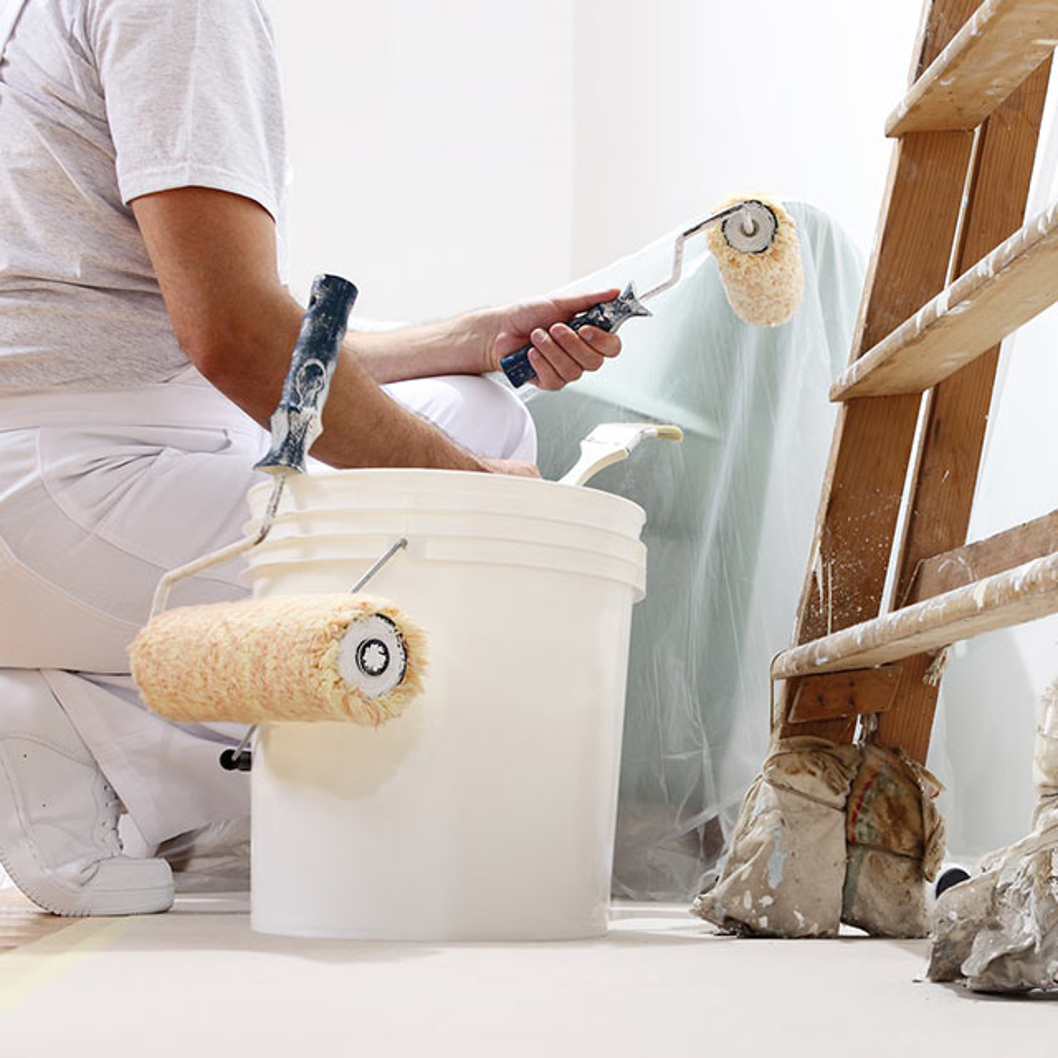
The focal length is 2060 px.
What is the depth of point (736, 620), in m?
2.09
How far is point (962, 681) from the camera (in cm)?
208.0
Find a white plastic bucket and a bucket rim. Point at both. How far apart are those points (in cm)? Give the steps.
White plastic bucket: pixel (476, 724), depth ≈ 157.0 cm
Bucket rim: pixel (465, 486), depth ≈ 156.8 cm
Gap in the image plane ≈ 18.2 cm
Depth gap = 157.0 - 156.8 = 0.2 cm
Distance = sqrt(gap in the image plane^2 + depth gap^2) = sqrt(18.2^2 + 0.2^2) = 18.2 cm
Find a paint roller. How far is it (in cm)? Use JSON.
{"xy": [281, 627], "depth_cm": 149.7}
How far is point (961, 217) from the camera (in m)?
1.82
